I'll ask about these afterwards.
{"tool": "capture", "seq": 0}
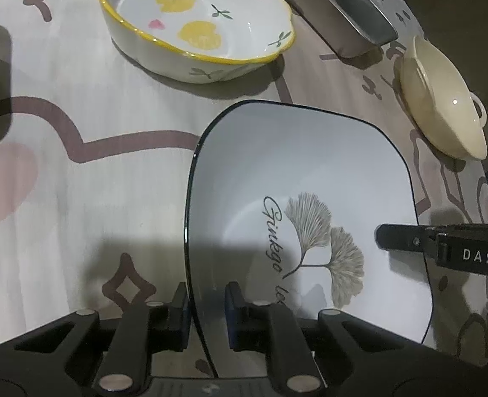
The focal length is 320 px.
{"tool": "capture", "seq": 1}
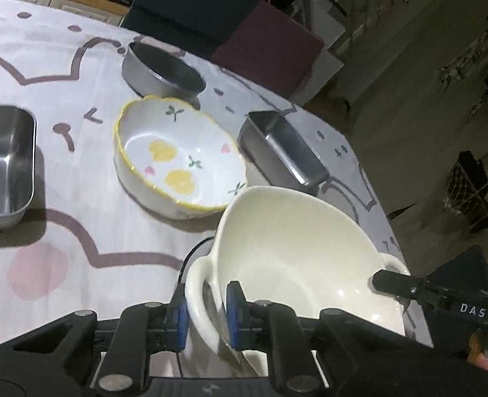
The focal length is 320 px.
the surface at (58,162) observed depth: 25.5 cm
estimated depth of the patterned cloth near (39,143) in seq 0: 15.2 cm
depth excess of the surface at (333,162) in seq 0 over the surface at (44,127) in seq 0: 6.0 cm
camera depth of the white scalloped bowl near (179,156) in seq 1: 34.9 cm
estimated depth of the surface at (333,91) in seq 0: 28.3 cm
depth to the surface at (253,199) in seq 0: 19.7 cm
